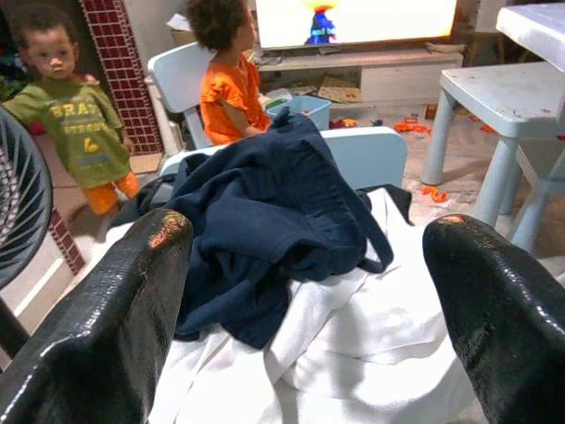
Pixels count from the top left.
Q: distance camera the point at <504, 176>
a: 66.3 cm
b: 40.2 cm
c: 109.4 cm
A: c
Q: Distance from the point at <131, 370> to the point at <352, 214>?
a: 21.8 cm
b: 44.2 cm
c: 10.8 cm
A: a
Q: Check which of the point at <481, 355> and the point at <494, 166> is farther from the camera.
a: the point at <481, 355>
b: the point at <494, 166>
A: b
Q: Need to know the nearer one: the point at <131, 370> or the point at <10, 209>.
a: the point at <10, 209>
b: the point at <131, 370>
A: b
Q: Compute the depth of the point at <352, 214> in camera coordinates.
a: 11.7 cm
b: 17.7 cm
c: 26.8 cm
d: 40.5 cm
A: c
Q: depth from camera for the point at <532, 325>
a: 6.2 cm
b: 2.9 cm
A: a
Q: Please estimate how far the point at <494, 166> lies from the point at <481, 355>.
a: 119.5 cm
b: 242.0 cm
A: a
